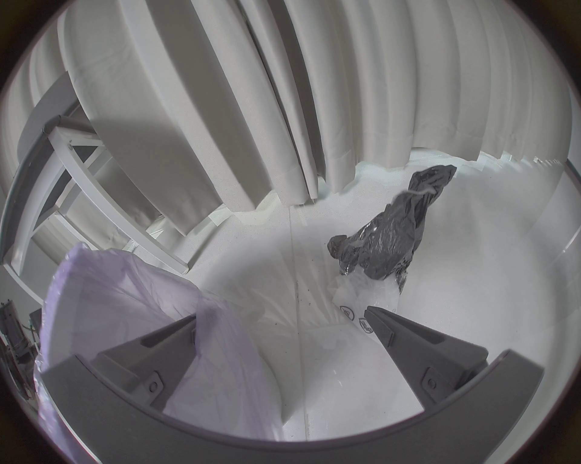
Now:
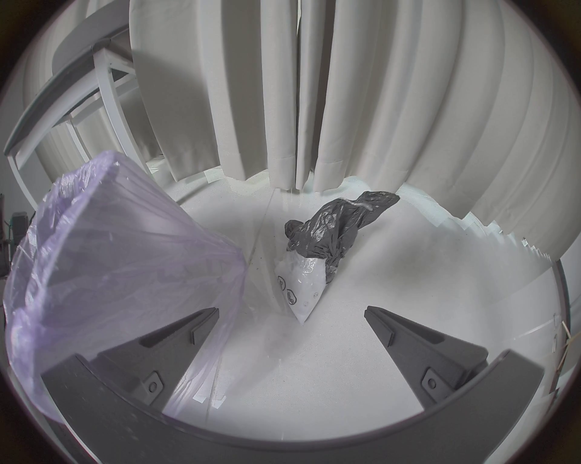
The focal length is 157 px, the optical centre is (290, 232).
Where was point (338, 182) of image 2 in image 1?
[352, 174]
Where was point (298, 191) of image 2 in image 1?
[314, 200]
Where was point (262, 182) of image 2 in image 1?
[273, 205]
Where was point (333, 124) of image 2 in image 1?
[330, 114]
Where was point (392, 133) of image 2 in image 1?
[387, 103]
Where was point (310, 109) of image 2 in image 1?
[300, 106]
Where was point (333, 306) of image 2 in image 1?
[408, 312]
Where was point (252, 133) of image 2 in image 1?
[244, 157]
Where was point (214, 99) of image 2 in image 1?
[191, 136]
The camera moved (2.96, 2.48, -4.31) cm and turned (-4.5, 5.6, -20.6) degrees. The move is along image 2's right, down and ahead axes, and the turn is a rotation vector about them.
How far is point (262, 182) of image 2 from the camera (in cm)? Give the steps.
In image 1: (273, 205)
Lens distortion: small
Corrected for the turn = (273, 205) rotated by (4.5, -5.6, 20.6) degrees = (270, 185)
Shift in x = 270 - 262 = 8 px, too small to triangulate
Depth by eye ≈ 42.7 cm
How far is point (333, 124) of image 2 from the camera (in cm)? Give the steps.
In image 1: (330, 114)
Lens distortion: too large to triangulate
Depth by eye ≈ 23.8 cm
